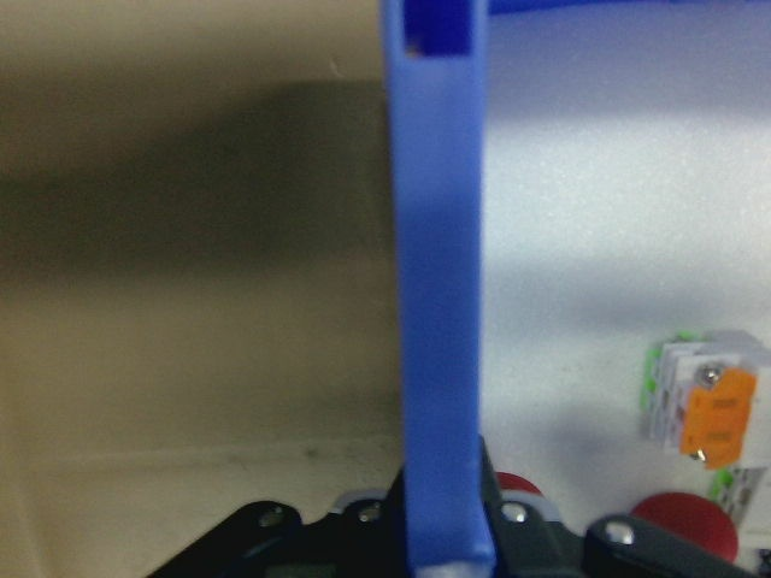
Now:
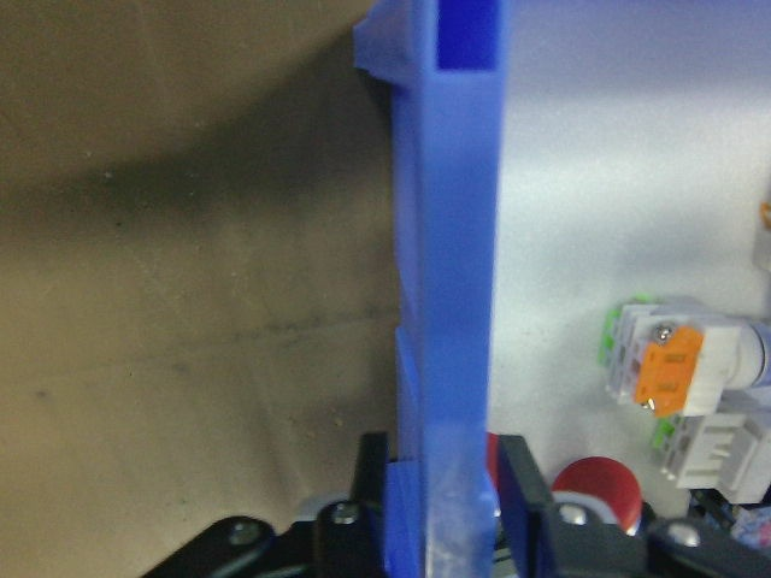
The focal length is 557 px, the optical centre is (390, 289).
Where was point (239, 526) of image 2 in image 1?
on the gripper
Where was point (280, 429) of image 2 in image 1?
hidden
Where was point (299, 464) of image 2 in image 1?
hidden
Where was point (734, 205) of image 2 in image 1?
out of view
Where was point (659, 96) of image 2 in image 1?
out of view
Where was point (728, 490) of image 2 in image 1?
out of view
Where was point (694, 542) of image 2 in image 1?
on the gripper
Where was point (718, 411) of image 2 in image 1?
out of view
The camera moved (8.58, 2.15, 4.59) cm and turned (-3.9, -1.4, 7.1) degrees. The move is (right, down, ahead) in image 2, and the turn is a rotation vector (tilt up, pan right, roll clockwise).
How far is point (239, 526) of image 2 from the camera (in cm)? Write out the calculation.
In image 1: it moves with the camera, so can't triangulate
Depth by eye ≈ 11.1 cm
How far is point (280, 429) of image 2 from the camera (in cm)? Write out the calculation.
In image 1: hidden, so can't triangulate
Depth by eye ≈ 24.6 cm
